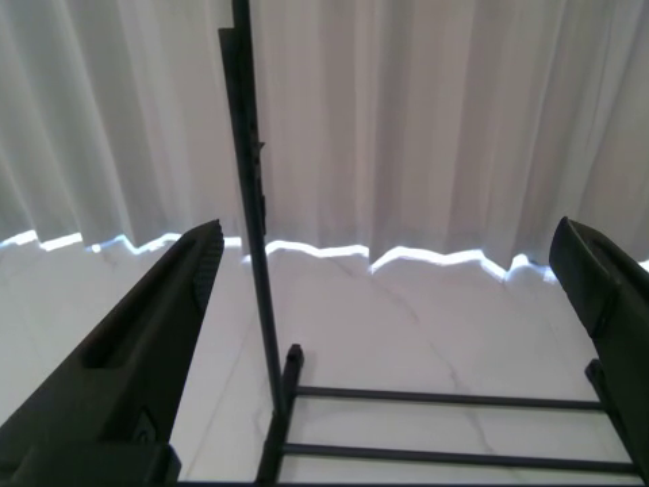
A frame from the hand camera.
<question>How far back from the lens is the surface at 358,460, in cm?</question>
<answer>The depth of the surface at 358,460 is 83.1 centimeters.</answer>
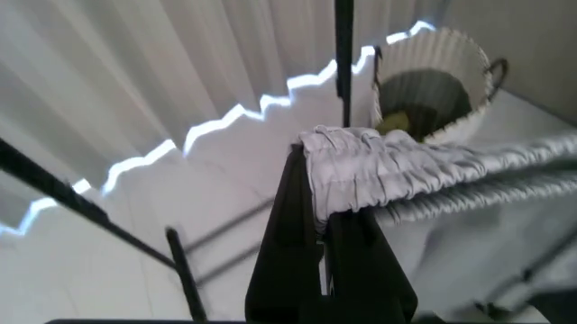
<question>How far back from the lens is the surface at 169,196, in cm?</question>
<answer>The depth of the surface at 169,196 is 127.7 centimeters.</answer>
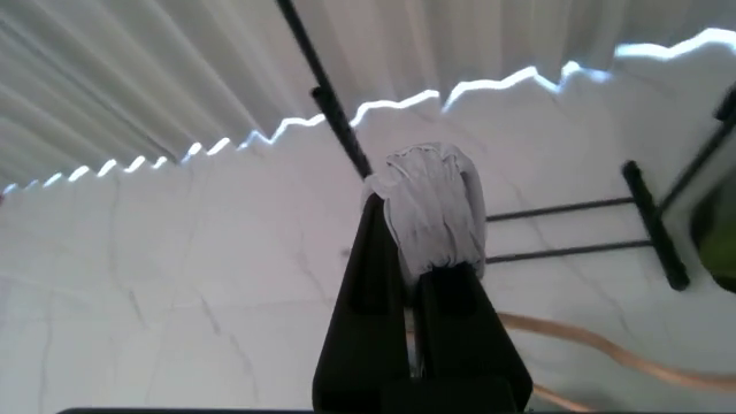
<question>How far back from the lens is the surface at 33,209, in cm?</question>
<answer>The depth of the surface at 33,209 is 192.7 centimeters.</answer>
